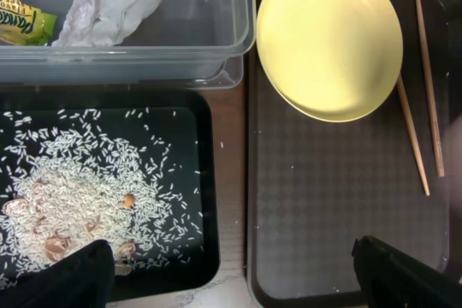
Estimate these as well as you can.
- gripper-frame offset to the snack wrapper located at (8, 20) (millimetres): left: 198, then up: 72, then forward: 200
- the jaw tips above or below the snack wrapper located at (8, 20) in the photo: below
